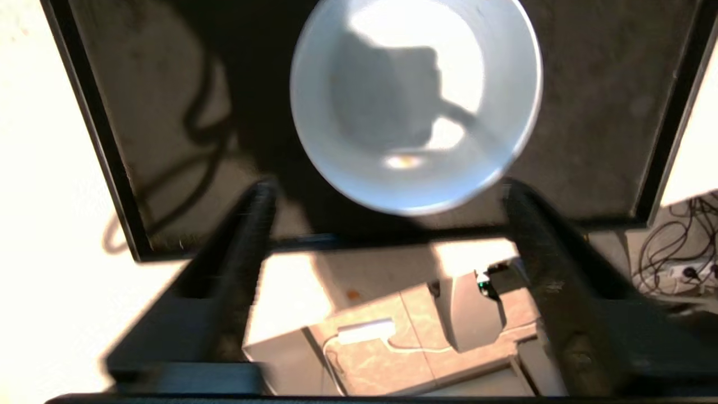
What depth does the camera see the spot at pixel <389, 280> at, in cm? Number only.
28.2
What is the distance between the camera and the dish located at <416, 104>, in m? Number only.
0.222
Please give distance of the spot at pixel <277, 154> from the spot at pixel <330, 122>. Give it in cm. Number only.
4.0
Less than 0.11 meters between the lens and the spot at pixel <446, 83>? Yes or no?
no
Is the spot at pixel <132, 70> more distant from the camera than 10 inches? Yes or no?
no
